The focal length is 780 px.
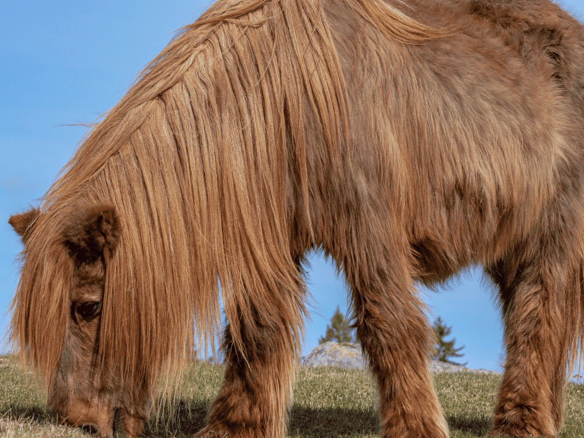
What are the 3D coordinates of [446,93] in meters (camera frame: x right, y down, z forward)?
(1.09, -0.89, 5.45)

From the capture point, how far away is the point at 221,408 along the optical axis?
5187 mm

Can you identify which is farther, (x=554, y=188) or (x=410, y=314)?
(x=554, y=188)

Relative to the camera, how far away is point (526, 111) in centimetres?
604

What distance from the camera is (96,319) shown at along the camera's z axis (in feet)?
14.2

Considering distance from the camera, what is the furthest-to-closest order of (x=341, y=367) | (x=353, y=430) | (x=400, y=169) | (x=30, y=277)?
(x=341, y=367)
(x=353, y=430)
(x=400, y=169)
(x=30, y=277)

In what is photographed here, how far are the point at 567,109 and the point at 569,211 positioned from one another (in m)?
0.91

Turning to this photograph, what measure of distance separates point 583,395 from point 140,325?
622 cm

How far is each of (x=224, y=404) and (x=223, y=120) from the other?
188 cm

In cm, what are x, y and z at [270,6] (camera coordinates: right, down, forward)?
(-14, -137, 503)

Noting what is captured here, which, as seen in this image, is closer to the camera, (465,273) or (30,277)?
(30,277)

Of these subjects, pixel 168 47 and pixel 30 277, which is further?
pixel 168 47

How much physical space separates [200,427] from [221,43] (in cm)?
283

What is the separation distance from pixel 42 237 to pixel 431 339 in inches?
94.6

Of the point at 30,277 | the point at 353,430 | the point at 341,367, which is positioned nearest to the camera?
the point at 30,277

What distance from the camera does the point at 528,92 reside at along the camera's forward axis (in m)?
6.16

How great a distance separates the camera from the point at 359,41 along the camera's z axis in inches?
201

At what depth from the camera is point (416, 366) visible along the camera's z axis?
4815 mm

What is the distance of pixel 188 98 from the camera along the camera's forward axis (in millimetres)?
4644

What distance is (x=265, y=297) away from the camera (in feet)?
15.6

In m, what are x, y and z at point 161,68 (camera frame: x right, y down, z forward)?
(-0.81, -0.93, 4.90)

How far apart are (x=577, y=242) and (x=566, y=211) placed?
37 cm

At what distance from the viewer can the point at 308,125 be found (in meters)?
4.76
